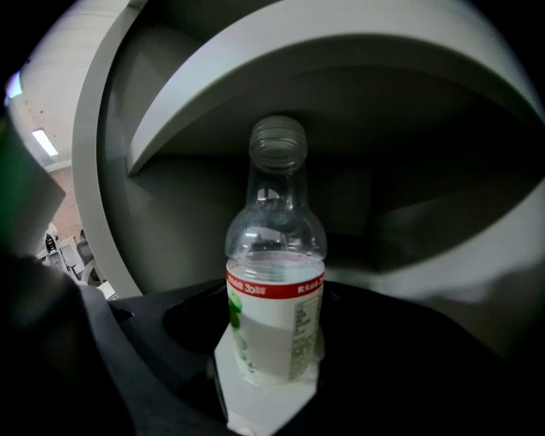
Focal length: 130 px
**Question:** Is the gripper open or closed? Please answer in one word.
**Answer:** Open

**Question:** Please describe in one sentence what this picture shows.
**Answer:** A wide-angle view shows a clear, uncapped bottle with a white and red label standing in front of grey shelving, with dark gripper parts at the lower edge of the image.

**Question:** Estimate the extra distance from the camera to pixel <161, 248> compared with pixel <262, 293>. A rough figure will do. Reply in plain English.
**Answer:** Just about 7 centimetres.

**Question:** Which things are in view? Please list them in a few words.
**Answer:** Bottle, grey shelves, dark gripper, ceiling light

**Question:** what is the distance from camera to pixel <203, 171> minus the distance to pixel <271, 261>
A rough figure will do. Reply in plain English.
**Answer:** Estimated 12 centimetres.

